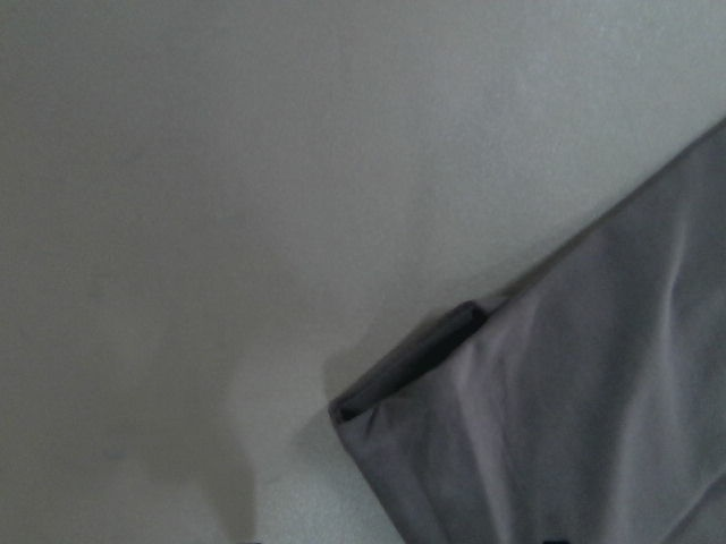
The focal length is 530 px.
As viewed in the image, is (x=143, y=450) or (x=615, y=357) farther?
(x=615, y=357)

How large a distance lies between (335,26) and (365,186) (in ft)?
0.161

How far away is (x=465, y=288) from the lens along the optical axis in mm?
170

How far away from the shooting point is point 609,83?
17.9 cm

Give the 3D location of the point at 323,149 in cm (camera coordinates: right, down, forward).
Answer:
(-1.2, -3.8, 16.1)

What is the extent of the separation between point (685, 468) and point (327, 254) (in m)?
0.144

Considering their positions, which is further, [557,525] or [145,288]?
[557,525]

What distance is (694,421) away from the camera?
182 millimetres

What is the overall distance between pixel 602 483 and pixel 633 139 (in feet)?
0.384

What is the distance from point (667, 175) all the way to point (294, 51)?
131 millimetres

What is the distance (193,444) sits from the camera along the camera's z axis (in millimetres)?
154

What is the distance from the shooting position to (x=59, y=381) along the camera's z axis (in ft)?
0.483

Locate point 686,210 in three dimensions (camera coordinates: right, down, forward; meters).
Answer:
(0.112, -0.022, 0.182)

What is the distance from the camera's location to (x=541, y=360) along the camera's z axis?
17.2 centimetres

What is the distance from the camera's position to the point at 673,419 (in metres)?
0.181

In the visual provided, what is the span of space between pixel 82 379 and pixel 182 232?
5.0 centimetres

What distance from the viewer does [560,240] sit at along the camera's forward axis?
177 millimetres

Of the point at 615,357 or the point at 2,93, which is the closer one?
the point at 2,93

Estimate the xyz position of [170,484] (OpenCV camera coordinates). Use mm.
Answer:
(-56, 61, 153)

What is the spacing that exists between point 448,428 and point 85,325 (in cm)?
11.1

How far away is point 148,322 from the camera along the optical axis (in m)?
0.152
